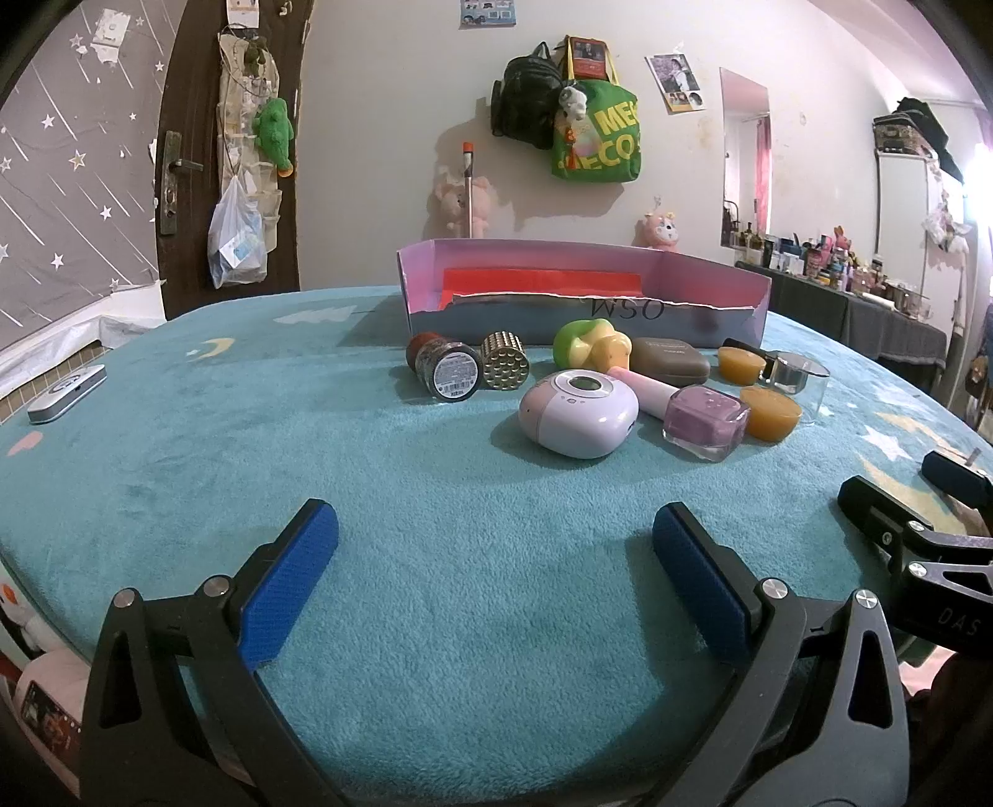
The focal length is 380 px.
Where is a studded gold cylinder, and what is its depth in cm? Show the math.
Position in the image: (504, 362)
Edge pixels: (483, 363), (526, 358)
Span in the image = sqrt((526 - 483)^2 + (363 - 358)^2) = 43 px
Physical span ≈ 2.3 cm
Distance = focal length * physical span / span in the image = 380 * 2.3 / 43 = 20.3 cm
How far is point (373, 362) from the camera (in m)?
0.243
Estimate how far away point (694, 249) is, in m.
1.356
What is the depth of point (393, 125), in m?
1.120
